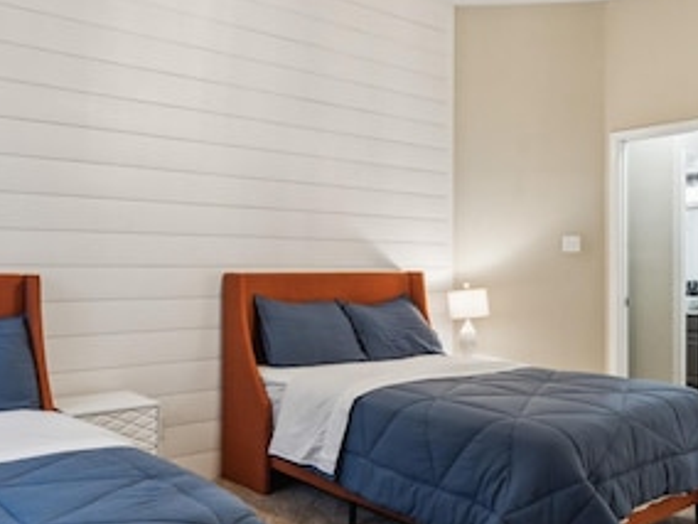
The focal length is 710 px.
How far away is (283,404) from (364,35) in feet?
8.39

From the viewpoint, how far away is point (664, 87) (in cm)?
497

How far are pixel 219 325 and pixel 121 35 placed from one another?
1624 mm

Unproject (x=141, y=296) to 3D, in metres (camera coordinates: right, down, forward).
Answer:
(-1.09, 0.18, 3.64)

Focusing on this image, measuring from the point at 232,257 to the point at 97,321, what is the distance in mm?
880

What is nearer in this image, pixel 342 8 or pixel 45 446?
pixel 45 446

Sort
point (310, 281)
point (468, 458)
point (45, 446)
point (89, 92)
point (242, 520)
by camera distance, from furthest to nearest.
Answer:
point (310, 281)
point (89, 92)
point (468, 458)
point (45, 446)
point (242, 520)

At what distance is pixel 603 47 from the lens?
5305mm

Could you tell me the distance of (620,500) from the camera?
263cm

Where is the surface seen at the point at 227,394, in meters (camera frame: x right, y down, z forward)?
(-0.68, 0.74, 3.91)

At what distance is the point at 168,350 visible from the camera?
3.74m

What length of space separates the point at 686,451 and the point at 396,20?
10.8 feet

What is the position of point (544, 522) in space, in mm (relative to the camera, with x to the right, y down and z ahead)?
(638, 863, 2414)

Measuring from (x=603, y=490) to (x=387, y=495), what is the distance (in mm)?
809

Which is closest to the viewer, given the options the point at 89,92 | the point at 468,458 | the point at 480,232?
the point at 468,458

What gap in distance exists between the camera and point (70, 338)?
132 inches

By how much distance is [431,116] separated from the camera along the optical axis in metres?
5.18

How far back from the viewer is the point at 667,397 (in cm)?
308

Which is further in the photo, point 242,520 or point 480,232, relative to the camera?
point 480,232

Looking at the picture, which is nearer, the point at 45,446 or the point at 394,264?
the point at 45,446

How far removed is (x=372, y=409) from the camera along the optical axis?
10.0ft

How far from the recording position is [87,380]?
3.41 metres

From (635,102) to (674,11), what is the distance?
62 cm
